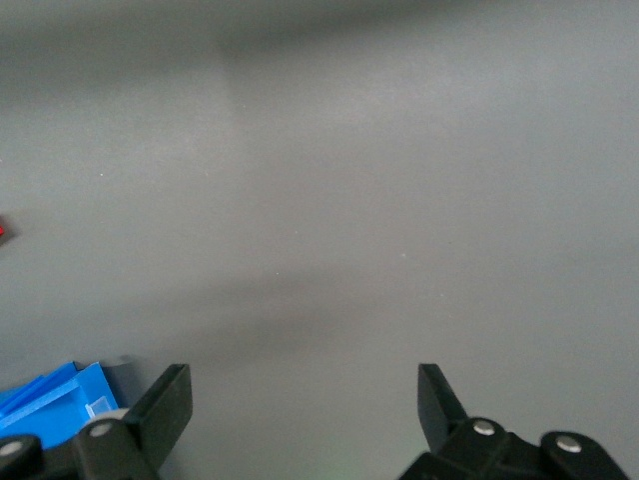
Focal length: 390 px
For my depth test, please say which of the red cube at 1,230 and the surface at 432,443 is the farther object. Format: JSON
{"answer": "red cube at 1,230"}
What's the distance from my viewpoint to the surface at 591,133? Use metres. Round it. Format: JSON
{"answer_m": 0.53}
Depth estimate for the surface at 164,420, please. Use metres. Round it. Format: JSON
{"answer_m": 0.13}
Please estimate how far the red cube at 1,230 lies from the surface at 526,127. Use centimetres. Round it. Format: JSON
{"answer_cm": 78}
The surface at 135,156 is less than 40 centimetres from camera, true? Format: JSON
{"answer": false}
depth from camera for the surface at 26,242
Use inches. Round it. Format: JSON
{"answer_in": 23}
